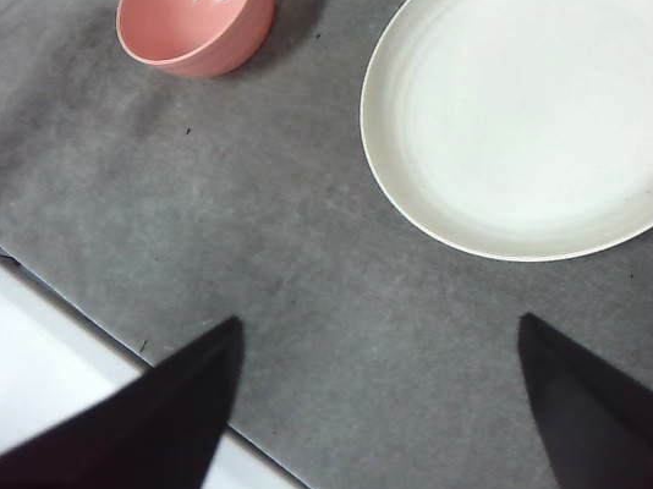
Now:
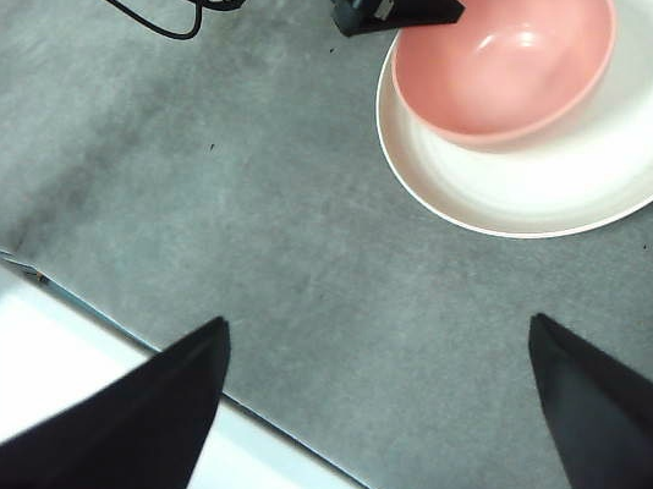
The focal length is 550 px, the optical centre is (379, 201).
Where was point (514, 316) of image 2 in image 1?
[491, 338]
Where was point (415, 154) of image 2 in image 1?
[398, 158]
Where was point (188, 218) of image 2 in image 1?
[160, 206]
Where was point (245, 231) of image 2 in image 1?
[218, 225]
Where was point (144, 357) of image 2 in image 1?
[109, 351]
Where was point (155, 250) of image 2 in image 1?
[125, 238]
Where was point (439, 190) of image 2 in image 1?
[422, 199]
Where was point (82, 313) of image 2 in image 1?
[47, 299]
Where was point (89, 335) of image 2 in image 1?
[54, 323]
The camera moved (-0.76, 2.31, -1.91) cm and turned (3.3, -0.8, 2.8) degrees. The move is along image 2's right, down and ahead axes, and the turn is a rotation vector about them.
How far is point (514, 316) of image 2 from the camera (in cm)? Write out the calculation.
Same point in image 1: (491, 338)
Lens distortion: small
Without the rotation = (491, 338) rotated by (-3.3, 0.8, -2.8) degrees = (508, 367)
Disparity in y = 367 - 316 = 51 px
Pixels from centre = 367 - 201 = 166 px
Depth = (focal length * move down - pixels from centre * move ahead) / disparity = (550 * 2.31 - 166 * (-1.91)) / 51 = (1270.5 - (-317.06)) / 51 = 1587.56 / 51 = 31.1 cm
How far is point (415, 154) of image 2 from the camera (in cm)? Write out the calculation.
Same point in image 1: (398, 158)
Lens distortion: small
Without the rotation = (398, 158) rotated by (-3.3, 0.8, -2.8) degrees = (404, 189)
Disparity in y = 189 - 154 = 35 px
Pixels from centre = 189 - 201 = -12 px
Depth = (focal length * move down - pixels from centre * move ahead) / disparity = (550 * 2.31 - (-12) * (-1.91)) / 35 = (1270.5 - 22.92) / 35 = 1247.58 / 35 = 35.6 cm
